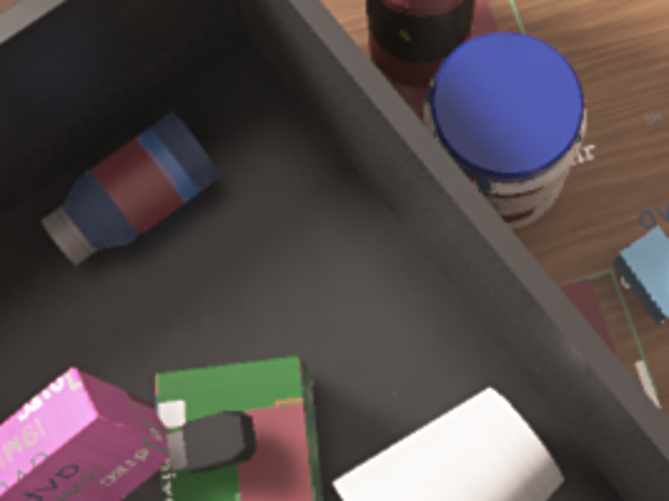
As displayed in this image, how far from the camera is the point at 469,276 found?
0.631 metres

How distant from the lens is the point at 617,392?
51.9 cm

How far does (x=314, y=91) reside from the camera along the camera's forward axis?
2.191 feet

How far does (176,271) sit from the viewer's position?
71.2 cm

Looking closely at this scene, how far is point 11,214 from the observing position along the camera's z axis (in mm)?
725

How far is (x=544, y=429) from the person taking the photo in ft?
2.236

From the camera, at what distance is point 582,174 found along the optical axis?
2.344ft

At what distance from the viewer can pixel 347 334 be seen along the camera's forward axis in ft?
2.294

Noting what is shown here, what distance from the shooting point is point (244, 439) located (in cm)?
58.9
